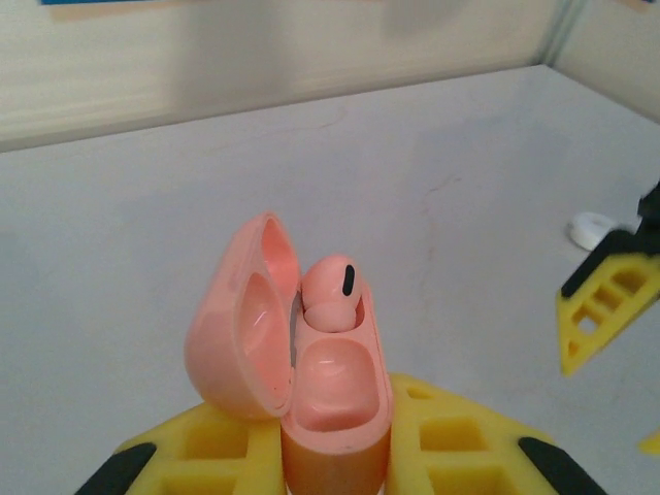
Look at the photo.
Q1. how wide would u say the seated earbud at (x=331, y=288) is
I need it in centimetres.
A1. 1.4 centimetres

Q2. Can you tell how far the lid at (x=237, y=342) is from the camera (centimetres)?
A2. 6.4 centimetres

